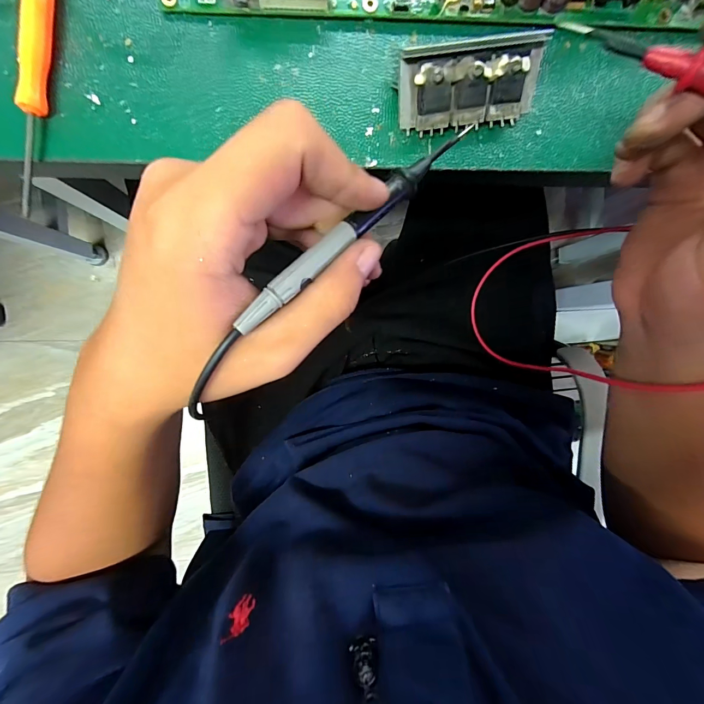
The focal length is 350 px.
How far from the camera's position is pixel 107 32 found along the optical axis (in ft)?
0.555

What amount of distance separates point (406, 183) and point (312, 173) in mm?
48

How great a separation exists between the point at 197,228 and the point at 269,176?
24 millimetres

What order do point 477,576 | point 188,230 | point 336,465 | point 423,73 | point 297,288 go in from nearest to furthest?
1. point 188,230
2. point 297,288
3. point 423,73
4. point 477,576
5. point 336,465

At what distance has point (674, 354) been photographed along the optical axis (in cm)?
16.8

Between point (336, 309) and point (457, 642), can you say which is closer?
point (336, 309)

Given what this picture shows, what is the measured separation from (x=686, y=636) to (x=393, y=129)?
28.6 centimetres

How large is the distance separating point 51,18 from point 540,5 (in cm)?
23.8

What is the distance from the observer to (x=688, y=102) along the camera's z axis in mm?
120

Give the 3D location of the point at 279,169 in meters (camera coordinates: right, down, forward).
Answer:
(-0.019, -0.049, 0.093)

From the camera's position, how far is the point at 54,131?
0.171 metres

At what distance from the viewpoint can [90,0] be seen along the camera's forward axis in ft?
0.549

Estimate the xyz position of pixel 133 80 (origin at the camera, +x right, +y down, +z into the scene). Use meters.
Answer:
(-0.108, -0.135, 0.172)

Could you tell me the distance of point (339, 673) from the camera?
161 millimetres

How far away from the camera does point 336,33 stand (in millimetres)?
177

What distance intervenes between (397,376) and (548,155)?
0.717 ft

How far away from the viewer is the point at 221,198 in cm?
9.1

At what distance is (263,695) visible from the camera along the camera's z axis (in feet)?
0.531

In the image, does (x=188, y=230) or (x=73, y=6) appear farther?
(x=73, y=6)

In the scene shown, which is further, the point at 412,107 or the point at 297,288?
the point at 412,107

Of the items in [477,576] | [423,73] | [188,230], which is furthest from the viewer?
[477,576]

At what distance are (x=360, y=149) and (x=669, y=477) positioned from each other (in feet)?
0.920

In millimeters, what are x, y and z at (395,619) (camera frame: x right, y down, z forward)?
(22, 137, 177)
